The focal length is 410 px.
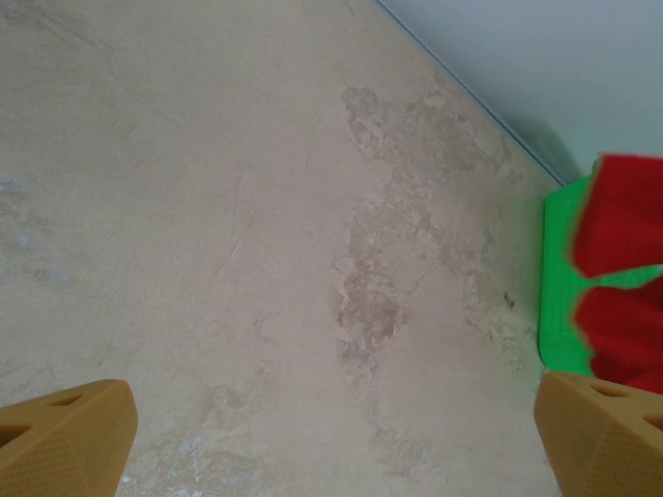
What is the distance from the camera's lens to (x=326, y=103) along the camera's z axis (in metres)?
0.398

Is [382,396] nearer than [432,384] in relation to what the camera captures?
Yes

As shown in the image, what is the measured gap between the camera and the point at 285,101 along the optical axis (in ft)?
1.197

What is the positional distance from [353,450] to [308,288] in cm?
14.5

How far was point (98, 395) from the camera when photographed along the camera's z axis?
82 millimetres

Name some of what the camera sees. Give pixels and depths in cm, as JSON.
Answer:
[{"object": "basket", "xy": [559, 311], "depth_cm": 58.8}, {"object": "shirt", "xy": [628, 223], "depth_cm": 30.0}]

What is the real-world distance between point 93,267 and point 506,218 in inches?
21.35

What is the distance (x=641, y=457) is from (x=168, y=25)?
0.357m

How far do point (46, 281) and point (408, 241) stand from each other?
330 millimetres

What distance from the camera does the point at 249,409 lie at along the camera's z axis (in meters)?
0.292

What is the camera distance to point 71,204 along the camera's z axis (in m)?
0.243

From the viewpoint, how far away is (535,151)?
2.691ft

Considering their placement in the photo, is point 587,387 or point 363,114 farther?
point 363,114

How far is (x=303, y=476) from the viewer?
30.9 centimetres

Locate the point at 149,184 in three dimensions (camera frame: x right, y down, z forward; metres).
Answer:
(-0.121, -0.042, 0.274)

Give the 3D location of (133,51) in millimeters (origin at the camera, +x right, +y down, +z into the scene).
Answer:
(-137, -138, 283)

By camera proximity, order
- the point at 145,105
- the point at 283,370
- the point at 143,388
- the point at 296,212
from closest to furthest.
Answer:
the point at 143,388 → the point at 145,105 → the point at 283,370 → the point at 296,212

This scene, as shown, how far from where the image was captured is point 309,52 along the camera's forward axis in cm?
39.5
